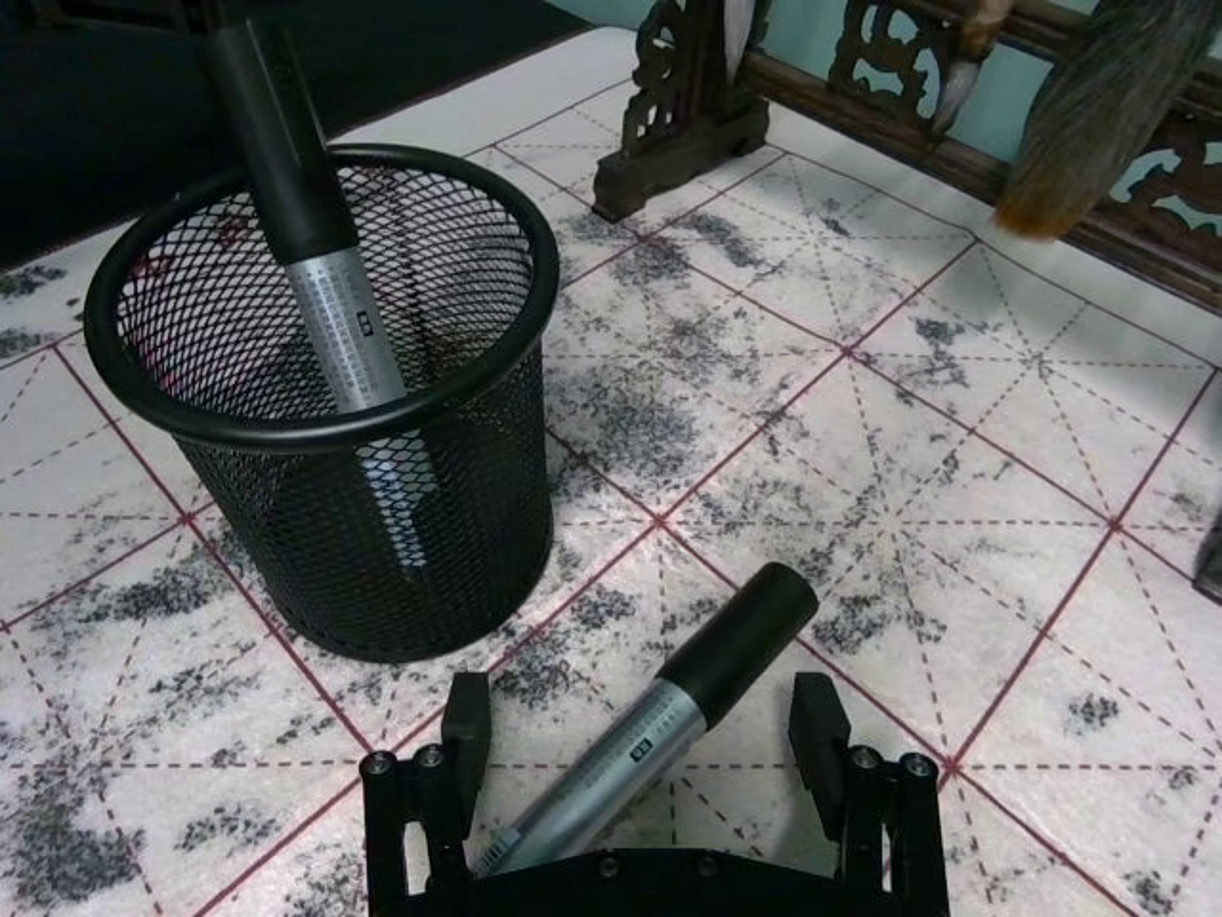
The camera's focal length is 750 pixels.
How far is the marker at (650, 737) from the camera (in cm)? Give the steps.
Actual size ≈ 1.6 cm
Edges: (626, 713), (675, 762)
Size in pixels = √((675 − 626)² + (762 − 713)²) = 69 px
Depth = focal length × actual size ÷ size in pixels = 750 × 1.6 ÷ 69 = 17.4 cm
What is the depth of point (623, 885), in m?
0.102
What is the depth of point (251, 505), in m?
0.145
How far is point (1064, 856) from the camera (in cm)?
17.3
